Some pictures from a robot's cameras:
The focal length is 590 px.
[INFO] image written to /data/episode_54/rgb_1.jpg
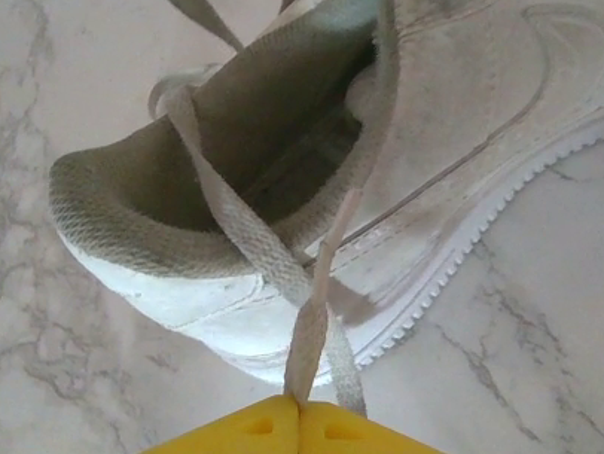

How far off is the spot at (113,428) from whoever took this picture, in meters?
Roughly 0.239 metres from the viewpoint.
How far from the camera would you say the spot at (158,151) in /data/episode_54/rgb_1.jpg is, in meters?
0.156 metres, roughly.
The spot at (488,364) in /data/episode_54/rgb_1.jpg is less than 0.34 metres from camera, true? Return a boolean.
true
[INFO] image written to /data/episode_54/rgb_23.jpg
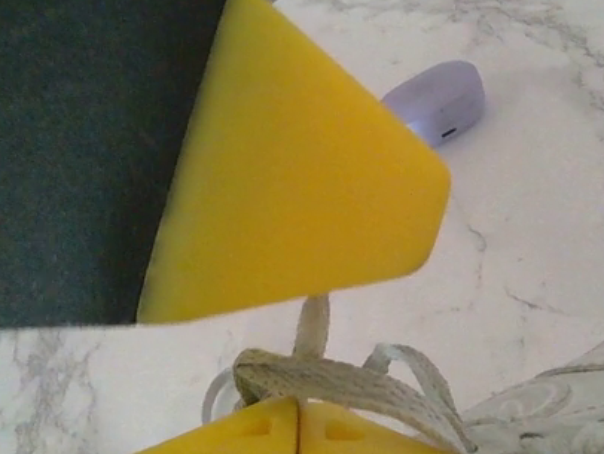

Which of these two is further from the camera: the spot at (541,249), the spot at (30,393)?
It would be the spot at (30,393).
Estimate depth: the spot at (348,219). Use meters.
Looks like 0.066 metres.
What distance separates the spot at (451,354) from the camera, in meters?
Estimated at 0.231 metres.
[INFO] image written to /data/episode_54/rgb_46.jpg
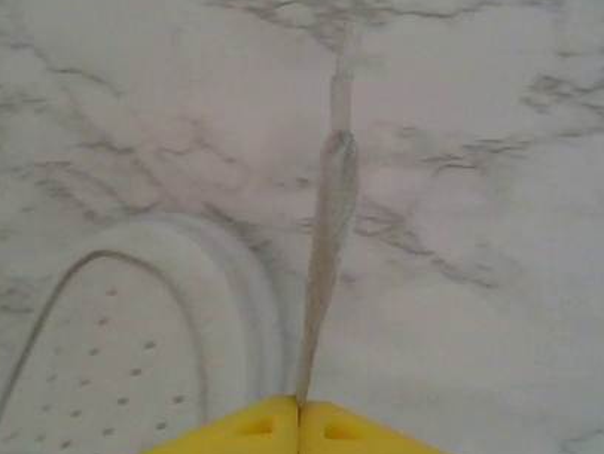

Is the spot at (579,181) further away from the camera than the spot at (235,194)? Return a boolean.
false
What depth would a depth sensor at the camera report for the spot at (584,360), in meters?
The camera is 0.176 metres from the spot at (584,360).
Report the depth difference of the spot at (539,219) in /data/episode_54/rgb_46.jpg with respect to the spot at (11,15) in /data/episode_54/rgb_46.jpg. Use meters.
I'd say -0.057 metres.
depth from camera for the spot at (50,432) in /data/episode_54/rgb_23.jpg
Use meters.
It's about 0.311 metres away.
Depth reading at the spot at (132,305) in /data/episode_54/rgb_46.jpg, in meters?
Approximately 0.158 metres.
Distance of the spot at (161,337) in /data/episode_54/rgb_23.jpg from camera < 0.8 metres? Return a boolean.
true
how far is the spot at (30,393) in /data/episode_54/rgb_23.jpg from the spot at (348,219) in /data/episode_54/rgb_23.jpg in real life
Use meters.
I'd say 0.333 metres.
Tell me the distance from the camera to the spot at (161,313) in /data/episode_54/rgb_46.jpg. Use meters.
The spot at (161,313) in /data/episode_54/rgb_46.jpg sits about 0.158 metres away.
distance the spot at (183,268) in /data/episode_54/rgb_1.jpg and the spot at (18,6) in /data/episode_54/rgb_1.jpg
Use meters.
Somewhere around 0.385 metres.
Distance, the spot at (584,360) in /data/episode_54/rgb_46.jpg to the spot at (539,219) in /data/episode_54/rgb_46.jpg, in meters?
Around 0.044 metres, point to point.
